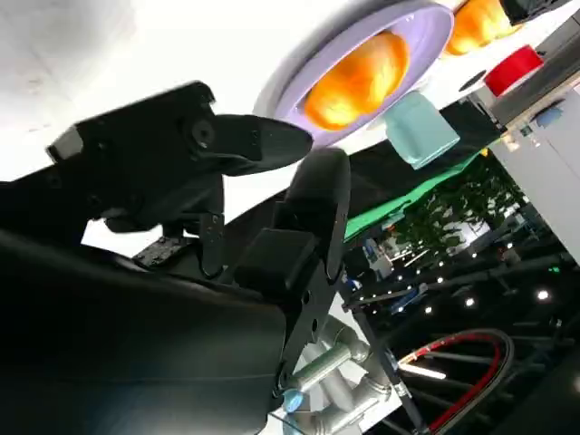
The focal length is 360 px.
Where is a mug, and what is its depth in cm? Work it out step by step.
Pixel: (418, 129)
Endpoints: (394, 148), (439, 112)
Span in pixels = √((439 - 394)² + (148 - 112)²) = 58 px
Physical span ≈ 8.1 cm
Depth = focal length × physical span / span in pixels = 360 × 8.1 / 58 = 50.3 cm
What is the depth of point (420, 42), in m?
0.343
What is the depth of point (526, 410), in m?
3.468
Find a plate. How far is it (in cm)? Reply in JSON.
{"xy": [425, 27], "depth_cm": 31.4}
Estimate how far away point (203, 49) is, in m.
0.205
